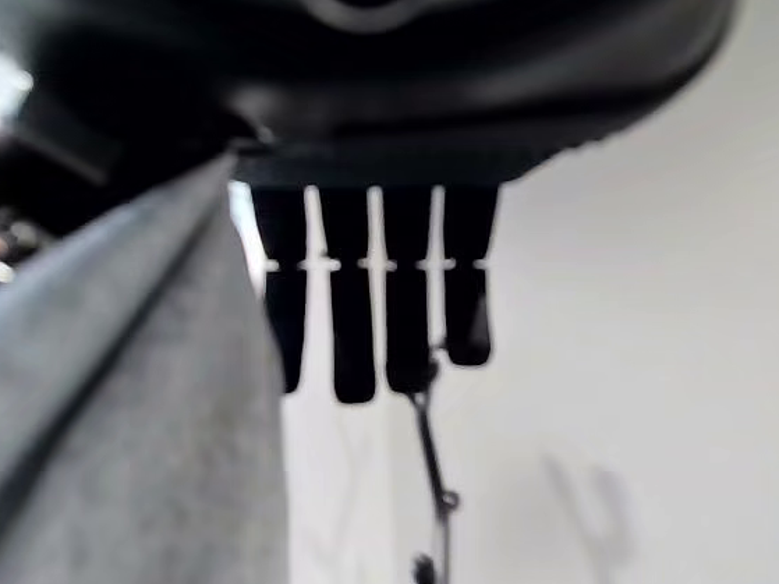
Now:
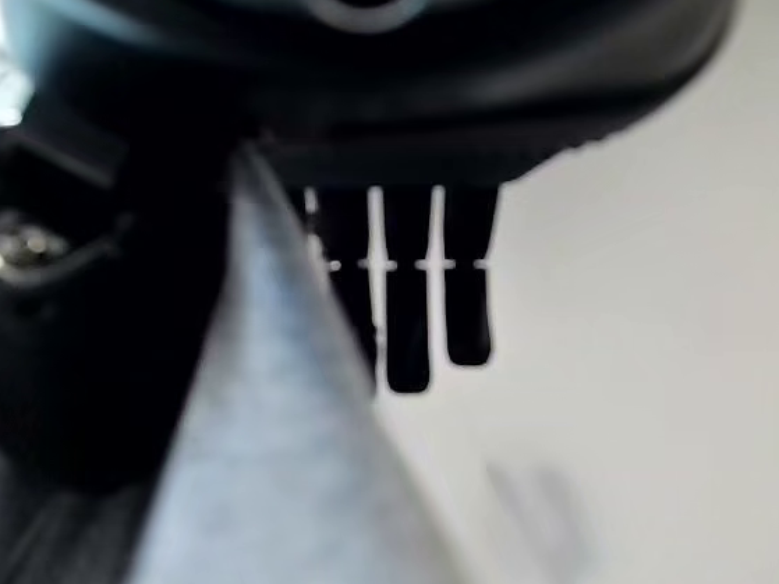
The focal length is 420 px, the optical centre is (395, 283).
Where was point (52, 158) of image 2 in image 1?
on the gripper
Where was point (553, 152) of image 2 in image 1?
on the gripper
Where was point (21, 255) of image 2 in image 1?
moved
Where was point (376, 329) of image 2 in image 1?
on the gripper
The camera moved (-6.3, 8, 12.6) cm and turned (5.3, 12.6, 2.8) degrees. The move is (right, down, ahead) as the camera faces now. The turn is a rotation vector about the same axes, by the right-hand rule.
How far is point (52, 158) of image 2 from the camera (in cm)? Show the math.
In image 1: it moves with the camera, so can't triangulate
Depth by eye ≈ 6.4 cm
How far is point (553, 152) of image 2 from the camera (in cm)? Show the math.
In image 1: it moves with the camera, so can't triangulate
Depth by eye ≈ 8.2 cm
